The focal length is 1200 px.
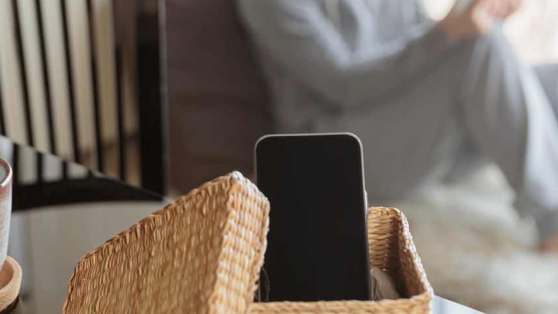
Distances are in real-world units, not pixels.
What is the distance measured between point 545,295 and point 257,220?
1.64 meters

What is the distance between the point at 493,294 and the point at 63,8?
112 centimetres

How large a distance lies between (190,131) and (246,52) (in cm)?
21

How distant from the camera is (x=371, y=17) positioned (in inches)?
99.3

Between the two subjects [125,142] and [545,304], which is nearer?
[125,142]

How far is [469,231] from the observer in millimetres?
2392

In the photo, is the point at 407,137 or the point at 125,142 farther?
the point at 407,137

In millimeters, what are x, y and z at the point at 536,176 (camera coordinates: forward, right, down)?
(2312, 492, 37)

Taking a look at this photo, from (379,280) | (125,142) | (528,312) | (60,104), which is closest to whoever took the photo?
(379,280)

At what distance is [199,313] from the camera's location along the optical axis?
0.61 meters

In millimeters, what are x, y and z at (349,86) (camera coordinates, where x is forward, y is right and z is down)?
(2408, 141, -142)

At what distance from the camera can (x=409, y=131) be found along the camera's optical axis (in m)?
2.45

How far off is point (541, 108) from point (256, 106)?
0.61 m

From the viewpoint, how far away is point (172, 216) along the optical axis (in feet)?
2.33

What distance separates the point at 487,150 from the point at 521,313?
1.17 ft

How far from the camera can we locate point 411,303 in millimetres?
652

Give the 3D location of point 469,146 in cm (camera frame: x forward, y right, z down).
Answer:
(250, 39, -2)

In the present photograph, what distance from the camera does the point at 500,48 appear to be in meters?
2.32

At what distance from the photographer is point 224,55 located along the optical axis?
2.54 m

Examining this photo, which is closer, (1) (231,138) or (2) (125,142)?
(2) (125,142)

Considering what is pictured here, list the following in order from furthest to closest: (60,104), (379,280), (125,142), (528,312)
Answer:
1. (60,104)
2. (528,312)
3. (125,142)
4. (379,280)

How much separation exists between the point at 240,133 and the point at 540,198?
2.13 feet

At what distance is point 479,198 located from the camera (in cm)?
248
